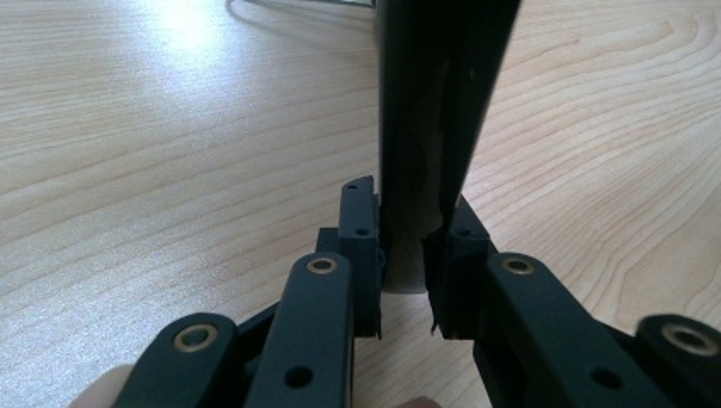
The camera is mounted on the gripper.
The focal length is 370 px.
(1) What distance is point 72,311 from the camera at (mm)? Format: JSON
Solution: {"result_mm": 89}
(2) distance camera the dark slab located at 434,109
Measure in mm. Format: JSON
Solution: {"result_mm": 53}
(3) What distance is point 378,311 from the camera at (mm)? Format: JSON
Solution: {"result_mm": 79}
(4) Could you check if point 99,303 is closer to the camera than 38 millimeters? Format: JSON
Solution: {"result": false}
